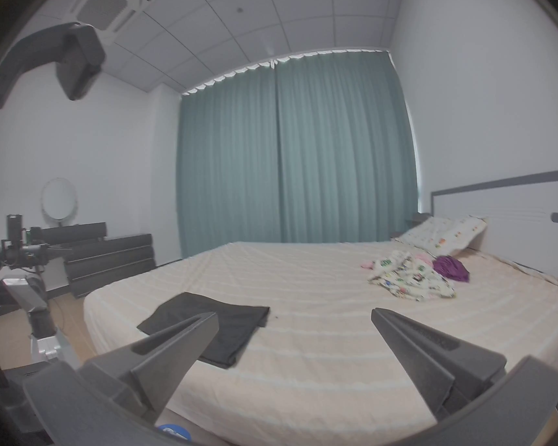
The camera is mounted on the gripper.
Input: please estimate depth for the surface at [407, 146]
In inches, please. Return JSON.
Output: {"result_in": 59.8}
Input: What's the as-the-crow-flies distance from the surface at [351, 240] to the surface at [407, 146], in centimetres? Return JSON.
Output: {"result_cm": 128.2}
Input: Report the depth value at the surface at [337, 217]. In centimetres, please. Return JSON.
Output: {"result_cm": 181.7}
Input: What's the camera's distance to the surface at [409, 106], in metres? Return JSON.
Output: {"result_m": 1.385}
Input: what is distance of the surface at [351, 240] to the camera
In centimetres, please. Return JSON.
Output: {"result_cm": 179.0}
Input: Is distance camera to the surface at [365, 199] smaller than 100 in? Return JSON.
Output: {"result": true}
